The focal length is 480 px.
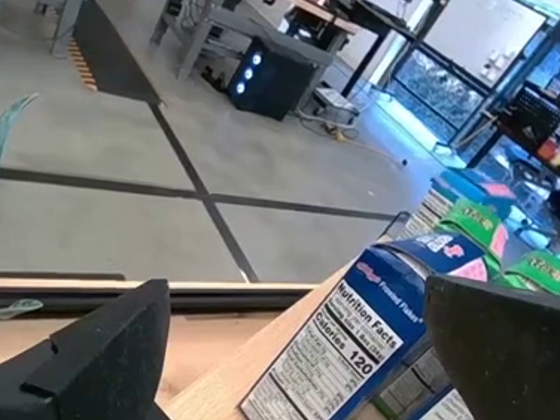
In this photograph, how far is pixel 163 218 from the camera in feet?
5.554

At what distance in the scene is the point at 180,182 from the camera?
194.2 centimetres

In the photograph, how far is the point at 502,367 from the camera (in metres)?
0.078

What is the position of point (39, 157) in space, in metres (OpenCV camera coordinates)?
(-0.832, -0.183, 1.616)

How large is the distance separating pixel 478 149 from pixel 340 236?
1682 millimetres

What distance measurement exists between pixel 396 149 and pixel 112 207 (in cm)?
245.6

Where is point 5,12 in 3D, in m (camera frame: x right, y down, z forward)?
(-1.451, -1.041, 2.453)

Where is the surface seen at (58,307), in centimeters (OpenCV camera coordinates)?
(-18.3, 8.0, 38.6)

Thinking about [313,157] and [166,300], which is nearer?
[166,300]

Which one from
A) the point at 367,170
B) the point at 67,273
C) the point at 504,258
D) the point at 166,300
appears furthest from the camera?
the point at 367,170

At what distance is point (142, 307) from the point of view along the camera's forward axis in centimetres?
8.8

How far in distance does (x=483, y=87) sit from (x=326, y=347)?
3.520 meters

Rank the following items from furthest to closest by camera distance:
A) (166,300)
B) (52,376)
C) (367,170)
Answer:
(367,170), (166,300), (52,376)

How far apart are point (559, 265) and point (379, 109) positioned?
3594mm

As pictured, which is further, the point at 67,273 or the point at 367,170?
the point at 367,170

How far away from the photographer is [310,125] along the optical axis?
3166 mm

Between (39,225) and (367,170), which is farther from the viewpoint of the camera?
(367,170)

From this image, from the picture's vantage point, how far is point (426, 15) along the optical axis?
135.09 inches

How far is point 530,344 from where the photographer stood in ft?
0.233

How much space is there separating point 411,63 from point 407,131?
1.646 feet

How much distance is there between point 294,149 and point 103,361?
8.782ft

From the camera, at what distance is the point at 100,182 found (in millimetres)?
1680

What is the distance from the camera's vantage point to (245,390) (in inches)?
10.78
